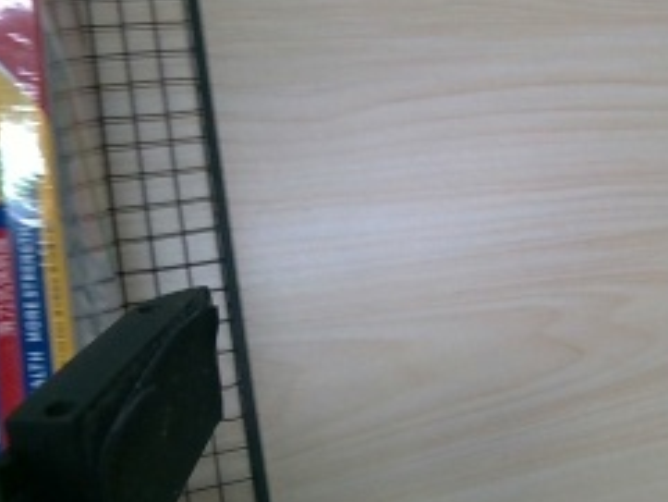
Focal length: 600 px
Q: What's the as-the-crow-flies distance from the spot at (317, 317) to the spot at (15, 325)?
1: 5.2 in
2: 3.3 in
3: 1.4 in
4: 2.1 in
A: 1
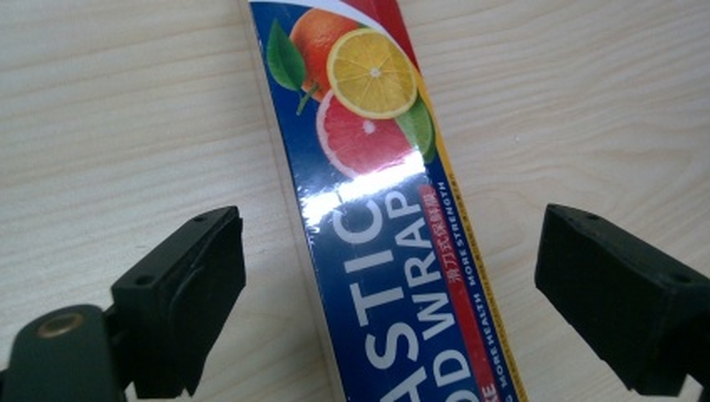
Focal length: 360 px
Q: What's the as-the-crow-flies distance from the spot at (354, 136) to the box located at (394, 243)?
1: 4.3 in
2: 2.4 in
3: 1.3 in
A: 3
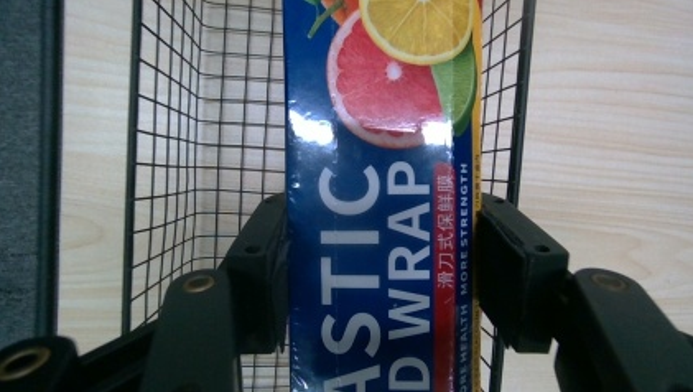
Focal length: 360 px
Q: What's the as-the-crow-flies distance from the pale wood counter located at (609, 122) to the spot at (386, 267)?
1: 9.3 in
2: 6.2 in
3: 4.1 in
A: 1
